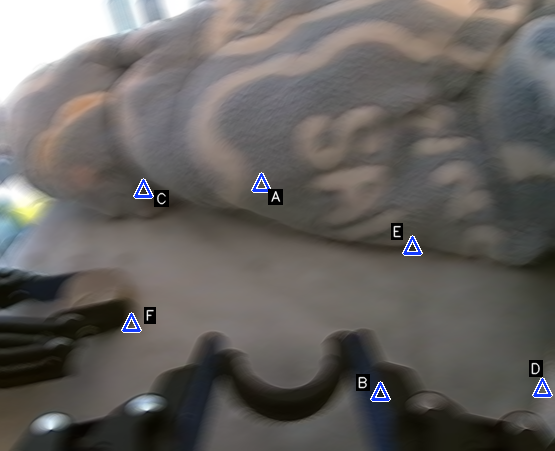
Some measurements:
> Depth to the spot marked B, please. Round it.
0.08m
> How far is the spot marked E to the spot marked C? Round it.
0.21m
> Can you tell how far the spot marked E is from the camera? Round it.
0.20m
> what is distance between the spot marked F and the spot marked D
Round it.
0.24m
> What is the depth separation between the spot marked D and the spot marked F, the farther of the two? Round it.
0.08m
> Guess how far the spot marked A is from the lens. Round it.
0.20m
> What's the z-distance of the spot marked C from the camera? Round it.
0.26m
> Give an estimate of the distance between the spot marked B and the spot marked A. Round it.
0.14m
